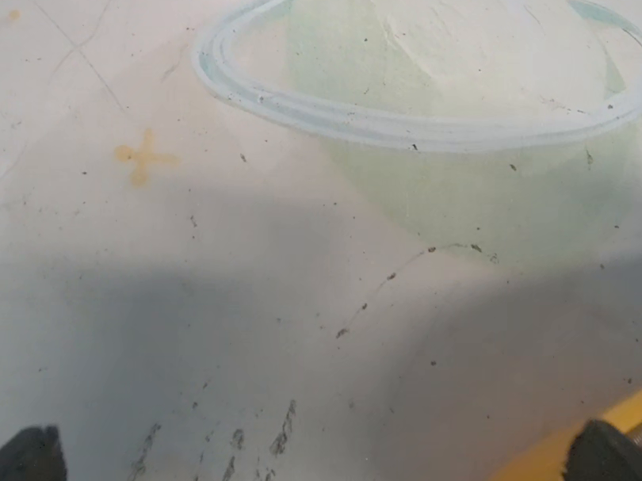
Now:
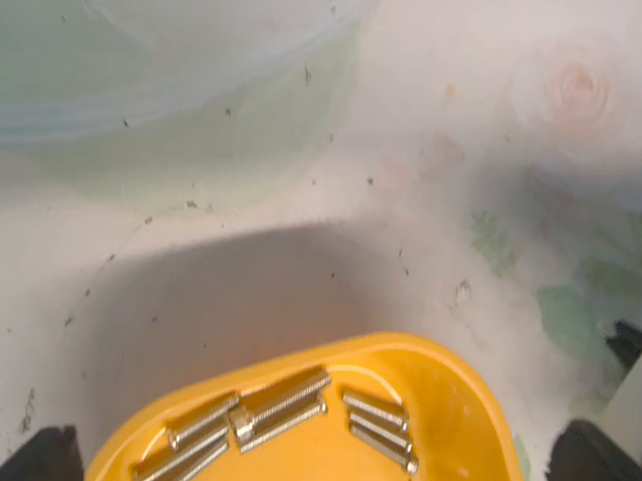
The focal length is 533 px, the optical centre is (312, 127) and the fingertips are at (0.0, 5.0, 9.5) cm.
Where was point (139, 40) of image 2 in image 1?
[432, 78]
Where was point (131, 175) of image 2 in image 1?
[417, 198]
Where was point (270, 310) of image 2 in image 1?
[561, 398]
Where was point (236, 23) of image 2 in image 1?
[521, 90]
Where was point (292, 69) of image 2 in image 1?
[574, 147]
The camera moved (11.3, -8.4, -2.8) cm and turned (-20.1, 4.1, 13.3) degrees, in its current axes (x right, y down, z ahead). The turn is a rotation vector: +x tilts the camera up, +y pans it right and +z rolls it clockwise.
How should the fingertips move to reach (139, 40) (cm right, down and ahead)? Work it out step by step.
Match in image 1: (432, 78)
Lens distortion: small
Corrected for the turn = (432, 78) rotated by (20.1, -4.1, -13.3) degrees = (364, -148)
Disparity in x = 364 - 139 = 225 px
Pixels from centre = 364 - 312 = 52 px
Depth = (focal length · move right - pixels from centre · move ahead) / disparity = (533 · 11.3 - 52 · (-2.8)) / 225 = (6022.9 - (-145.6)) / 225 = 6168.5 / 225 = 27.4 cm
Right of the camera ≈ -8.9 cm
Down from the camera ≈ -4.2 cm
Offset = (right, down, depth) - fingertips = (-8.9, -4.2, 27.4) - (0.0, 5.0, 9.5) = (-8.9, -9.2, 17.9) cm
Would closing now pinch that exact spot? no
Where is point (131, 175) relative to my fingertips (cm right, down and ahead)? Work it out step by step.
Match in image 1: (417, 198)
Lens distortion: small
Corrected for the turn = (417, 198) rotated by (20.1, -4.1, -13.3) degrees = (371, -12)
Disparity in x = 371 - 131 = 240 px
Pixels from centre = 371 - 312 = 59 px
Depth = (focal length · move right - pixels from centre · move ahead) / disparity = (533 · 11.3 - 59 · (-2.8)) / 240 = (6022.9 - (-165.2)) / 240 = 6188.1 / 240 = 25.8 cm
Right of the camera ≈ -8.7 cm
Down from the camera ≈ 2.1 cm
Offset = (right, down, depth) - fingertips = (-8.7, 2.1, 25.8) - (0.0, 5.0, 9.5) = (-8.7, -2.9, 16.3) cm
Would closing now pinch that exact spot? no
